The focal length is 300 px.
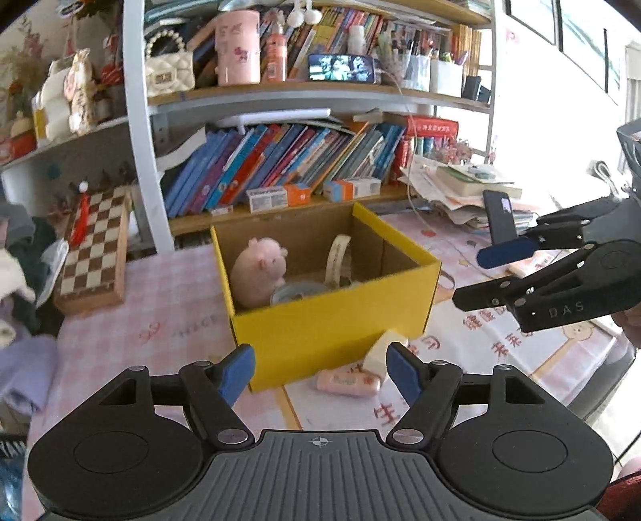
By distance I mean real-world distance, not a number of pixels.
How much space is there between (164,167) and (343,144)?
43.5 cm

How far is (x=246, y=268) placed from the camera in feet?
1.26

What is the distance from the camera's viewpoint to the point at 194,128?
701mm

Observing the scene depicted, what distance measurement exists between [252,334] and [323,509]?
23.7 cm

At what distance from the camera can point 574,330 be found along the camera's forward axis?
373 mm

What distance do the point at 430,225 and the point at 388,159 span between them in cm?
23.0

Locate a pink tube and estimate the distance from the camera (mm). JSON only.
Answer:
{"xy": [348, 382], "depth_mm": 309}

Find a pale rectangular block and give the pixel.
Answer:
[381,352]

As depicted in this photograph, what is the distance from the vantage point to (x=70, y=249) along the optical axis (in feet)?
1.41

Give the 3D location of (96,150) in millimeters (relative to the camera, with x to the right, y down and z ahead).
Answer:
(-646, -360, 619)

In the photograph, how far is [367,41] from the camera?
56.6 centimetres

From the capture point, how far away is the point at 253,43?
436 millimetres

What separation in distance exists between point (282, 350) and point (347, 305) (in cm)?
7.9

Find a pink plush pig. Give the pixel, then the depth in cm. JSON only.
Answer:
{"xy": [258, 270], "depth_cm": 38.2}

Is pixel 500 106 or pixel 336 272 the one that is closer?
pixel 336 272

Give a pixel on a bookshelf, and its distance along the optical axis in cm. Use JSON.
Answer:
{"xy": [280, 168], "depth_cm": 68.1}

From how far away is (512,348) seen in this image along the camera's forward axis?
35.9cm

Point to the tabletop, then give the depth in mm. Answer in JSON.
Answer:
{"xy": [160, 304], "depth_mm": 444}

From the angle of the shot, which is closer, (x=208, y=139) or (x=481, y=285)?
(x=481, y=285)

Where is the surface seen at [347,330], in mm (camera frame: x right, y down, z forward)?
(27, 57, 315)

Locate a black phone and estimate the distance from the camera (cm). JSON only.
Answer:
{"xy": [499, 217], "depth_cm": 58.9}

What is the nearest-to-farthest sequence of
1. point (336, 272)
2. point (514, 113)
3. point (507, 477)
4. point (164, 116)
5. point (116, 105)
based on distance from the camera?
point (507, 477), point (336, 272), point (116, 105), point (164, 116), point (514, 113)

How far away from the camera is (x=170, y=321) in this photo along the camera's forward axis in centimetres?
41.1
